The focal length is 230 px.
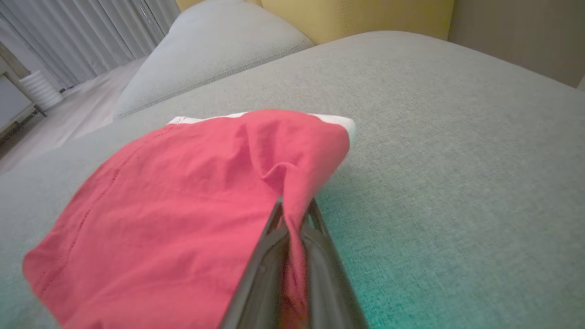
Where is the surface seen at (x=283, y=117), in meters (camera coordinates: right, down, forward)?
(-0.005, -0.034, 0.115)

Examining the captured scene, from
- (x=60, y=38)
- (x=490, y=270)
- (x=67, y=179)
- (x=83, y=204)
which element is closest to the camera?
(x=490, y=270)

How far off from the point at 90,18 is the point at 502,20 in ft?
12.994

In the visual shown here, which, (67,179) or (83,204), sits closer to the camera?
(83,204)

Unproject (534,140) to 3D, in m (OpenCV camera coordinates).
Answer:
(0.165, -0.029, 0.147)

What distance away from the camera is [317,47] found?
1.255 ft

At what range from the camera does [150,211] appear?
0.395ft

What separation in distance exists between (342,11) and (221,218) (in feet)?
1.829

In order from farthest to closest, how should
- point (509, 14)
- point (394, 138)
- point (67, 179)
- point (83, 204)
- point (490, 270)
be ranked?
point (509, 14), point (67, 179), point (394, 138), point (83, 204), point (490, 270)

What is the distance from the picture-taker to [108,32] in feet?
8.868

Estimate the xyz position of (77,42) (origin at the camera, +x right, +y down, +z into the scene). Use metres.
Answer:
(-2.710, -1.773, 2.680)

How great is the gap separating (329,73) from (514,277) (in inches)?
10.02

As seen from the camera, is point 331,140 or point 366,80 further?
point 366,80

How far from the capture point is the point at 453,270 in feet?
0.354

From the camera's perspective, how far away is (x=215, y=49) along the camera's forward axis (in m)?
0.573

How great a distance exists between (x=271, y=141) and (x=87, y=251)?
11.1cm

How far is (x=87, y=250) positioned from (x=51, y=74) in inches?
170.04

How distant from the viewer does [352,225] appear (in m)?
0.136

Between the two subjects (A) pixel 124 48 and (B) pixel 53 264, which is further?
(A) pixel 124 48

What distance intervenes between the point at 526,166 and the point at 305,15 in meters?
0.680

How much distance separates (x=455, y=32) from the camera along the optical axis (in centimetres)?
54.0

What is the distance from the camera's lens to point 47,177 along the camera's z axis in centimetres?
26.3

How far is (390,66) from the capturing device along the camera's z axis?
10.03 inches
